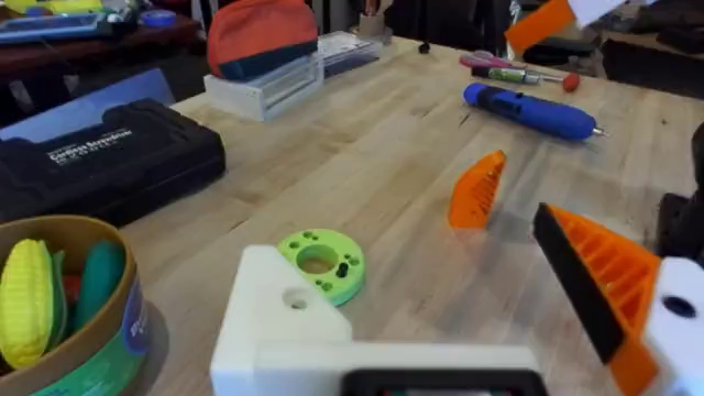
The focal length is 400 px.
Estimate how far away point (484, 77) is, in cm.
79.6
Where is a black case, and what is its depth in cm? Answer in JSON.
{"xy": [111, 171], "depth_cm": 40.1}
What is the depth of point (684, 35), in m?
1.34
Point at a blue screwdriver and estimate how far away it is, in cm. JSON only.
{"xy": [558, 120], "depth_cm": 58.5}
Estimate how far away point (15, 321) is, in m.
0.23
